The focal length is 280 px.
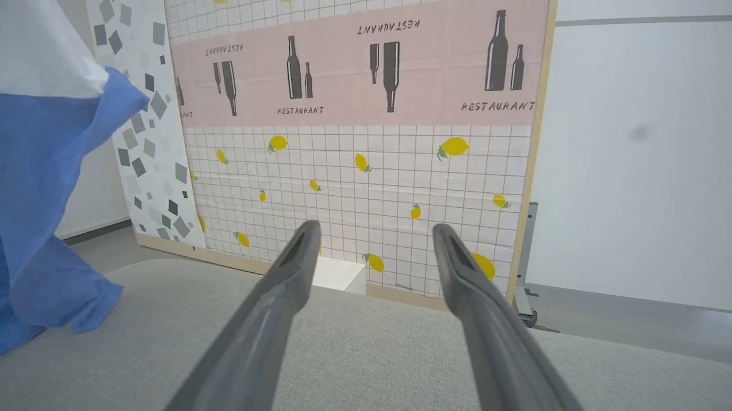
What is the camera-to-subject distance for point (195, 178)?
116.7cm

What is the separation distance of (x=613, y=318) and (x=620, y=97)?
68.0 cm

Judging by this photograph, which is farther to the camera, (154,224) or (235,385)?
(154,224)

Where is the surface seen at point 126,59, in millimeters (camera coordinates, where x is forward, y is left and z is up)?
(1125, 989, 596)

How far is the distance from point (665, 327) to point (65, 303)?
1.405 m

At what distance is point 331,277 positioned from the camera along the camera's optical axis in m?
0.897

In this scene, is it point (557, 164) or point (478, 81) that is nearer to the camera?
point (478, 81)

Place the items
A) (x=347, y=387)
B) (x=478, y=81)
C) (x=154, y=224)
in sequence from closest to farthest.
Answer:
(x=347, y=387) < (x=478, y=81) < (x=154, y=224)

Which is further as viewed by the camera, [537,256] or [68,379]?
[537,256]

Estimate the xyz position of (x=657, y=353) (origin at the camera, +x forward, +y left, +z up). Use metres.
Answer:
(0.316, -0.348, -0.179)

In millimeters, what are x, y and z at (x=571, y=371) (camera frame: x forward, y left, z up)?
(292, -221, -180)

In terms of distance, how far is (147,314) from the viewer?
1.278 feet

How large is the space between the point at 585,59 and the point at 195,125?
4.322ft

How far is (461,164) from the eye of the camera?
30.38 inches

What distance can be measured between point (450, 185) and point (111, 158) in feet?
6.304

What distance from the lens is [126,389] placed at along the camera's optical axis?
0.271 m

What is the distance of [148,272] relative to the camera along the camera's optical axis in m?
0.521

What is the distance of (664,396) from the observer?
0.844 feet

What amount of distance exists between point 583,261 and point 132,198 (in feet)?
6.301

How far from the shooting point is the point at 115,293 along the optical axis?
409mm

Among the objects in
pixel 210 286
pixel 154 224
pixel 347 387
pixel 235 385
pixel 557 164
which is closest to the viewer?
pixel 235 385

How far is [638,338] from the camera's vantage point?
0.777m

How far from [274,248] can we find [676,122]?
1.323 meters
